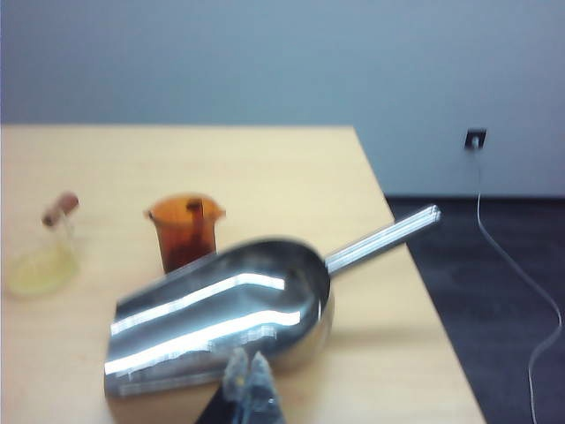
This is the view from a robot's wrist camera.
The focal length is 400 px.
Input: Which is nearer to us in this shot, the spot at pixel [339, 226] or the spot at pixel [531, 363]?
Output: spot at pixel [339, 226]
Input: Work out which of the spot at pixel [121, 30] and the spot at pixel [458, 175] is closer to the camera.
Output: spot at pixel [121, 30]
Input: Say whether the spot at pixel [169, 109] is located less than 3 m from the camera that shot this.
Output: Yes
